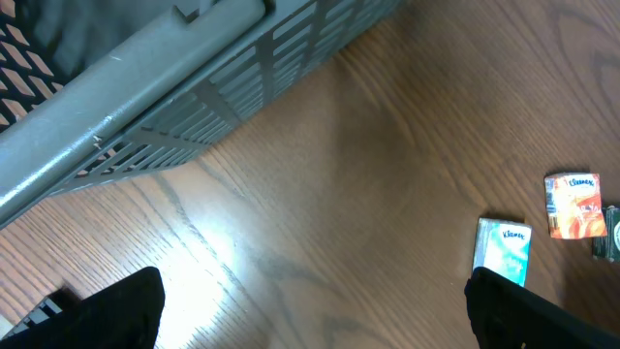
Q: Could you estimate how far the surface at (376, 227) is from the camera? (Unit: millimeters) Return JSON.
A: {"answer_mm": 363}
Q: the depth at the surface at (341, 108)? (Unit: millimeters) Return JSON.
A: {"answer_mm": 362}
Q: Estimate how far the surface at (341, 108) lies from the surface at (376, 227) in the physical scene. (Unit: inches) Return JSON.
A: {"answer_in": 5.6}
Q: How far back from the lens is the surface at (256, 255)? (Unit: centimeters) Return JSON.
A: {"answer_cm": 35.0}
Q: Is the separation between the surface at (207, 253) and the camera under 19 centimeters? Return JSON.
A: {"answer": false}
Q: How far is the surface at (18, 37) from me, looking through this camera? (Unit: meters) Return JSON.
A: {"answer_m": 0.322}
